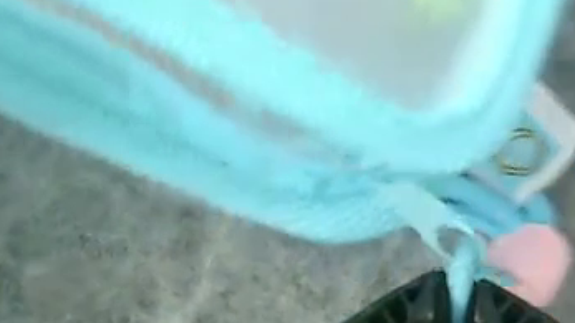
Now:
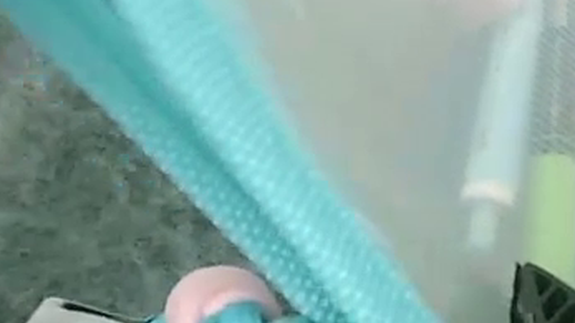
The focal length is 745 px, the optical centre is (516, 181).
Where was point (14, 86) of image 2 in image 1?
out of view
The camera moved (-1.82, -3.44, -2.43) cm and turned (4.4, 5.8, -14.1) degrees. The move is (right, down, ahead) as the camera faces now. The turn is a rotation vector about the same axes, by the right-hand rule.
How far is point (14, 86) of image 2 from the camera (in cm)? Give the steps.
Same point in image 1: out of view, so can't triangulate
Estimated depth ≈ 20.4 cm
